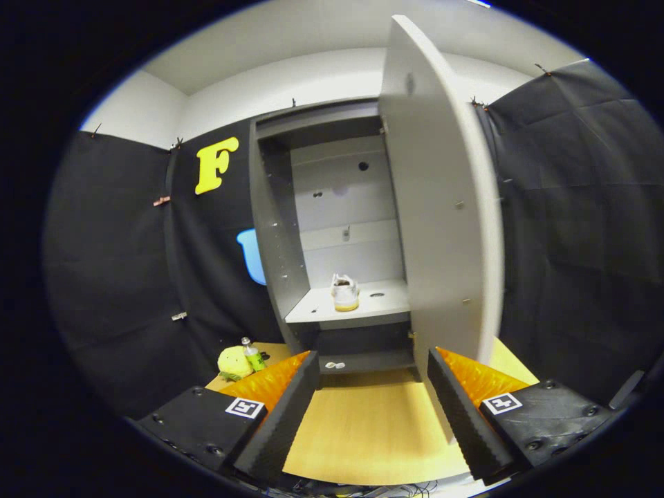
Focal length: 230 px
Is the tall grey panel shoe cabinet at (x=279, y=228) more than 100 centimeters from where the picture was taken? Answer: no
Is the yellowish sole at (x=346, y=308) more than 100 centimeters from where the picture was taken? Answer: no
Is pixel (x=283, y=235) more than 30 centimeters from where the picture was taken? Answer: yes
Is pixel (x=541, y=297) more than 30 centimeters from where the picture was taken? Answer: yes
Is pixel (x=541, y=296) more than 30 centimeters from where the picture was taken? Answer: yes
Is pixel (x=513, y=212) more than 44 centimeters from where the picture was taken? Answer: yes
